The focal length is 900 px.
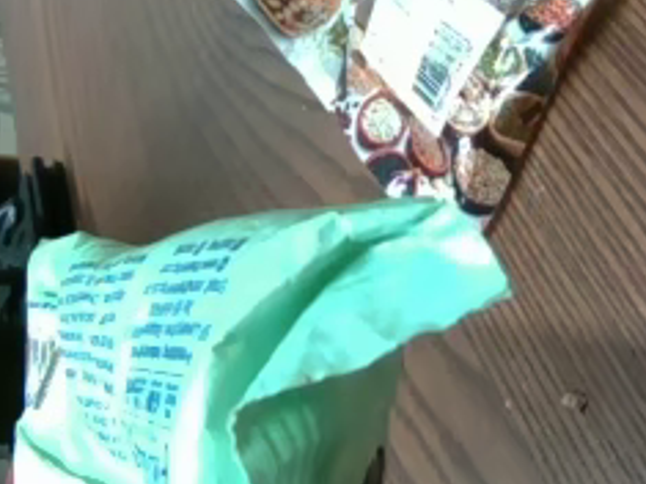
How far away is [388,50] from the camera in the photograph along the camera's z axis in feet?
0.910

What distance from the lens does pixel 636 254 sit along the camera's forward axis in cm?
22.4

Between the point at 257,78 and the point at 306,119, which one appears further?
the point at 257,78

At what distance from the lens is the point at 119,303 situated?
0.326 ft

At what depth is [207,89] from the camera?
425 millimetres

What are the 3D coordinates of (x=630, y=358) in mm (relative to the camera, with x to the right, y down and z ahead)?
(74, 28, 221)

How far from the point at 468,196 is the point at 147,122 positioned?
0.859ft

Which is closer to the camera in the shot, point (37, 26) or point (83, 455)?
point (83, 455)

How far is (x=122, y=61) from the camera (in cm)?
51.6

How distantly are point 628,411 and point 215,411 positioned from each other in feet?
0.555

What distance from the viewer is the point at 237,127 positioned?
15.49 inches

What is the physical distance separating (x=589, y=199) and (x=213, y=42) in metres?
0.243

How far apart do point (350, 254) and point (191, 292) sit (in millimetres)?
18

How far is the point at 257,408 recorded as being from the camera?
7.4 cm

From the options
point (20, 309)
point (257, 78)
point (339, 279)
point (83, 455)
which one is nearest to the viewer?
point (339, 279)

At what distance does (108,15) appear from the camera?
1.810 ft

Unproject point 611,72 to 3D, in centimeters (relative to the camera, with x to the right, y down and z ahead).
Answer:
(7.6, -4.5, 24.0)

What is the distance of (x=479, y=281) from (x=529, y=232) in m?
0.183

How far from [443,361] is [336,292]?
0.199 meters

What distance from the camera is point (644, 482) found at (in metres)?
0.212

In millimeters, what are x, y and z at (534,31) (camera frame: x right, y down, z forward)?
(56, -56, 241)

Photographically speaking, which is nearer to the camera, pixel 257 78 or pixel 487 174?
pixel 487 174

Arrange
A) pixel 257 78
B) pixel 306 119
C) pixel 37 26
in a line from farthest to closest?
1. pixel 37 26
2. pixel 257 78
3. pixel 306 119
